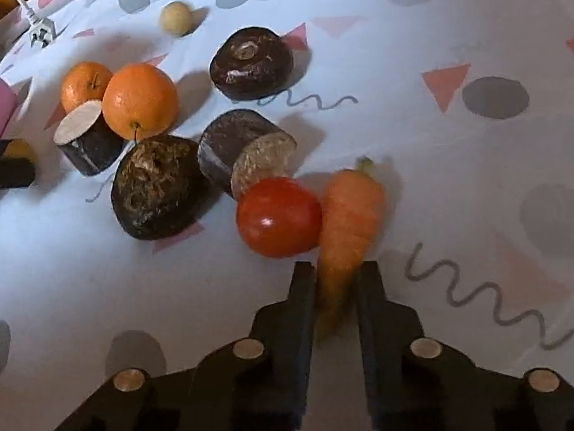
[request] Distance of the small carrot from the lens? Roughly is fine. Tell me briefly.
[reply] Roughly 13 cm from the viewpoint.
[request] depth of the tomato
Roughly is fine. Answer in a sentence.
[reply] The tomato sits about 13 cm away.
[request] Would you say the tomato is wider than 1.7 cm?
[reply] Yes.
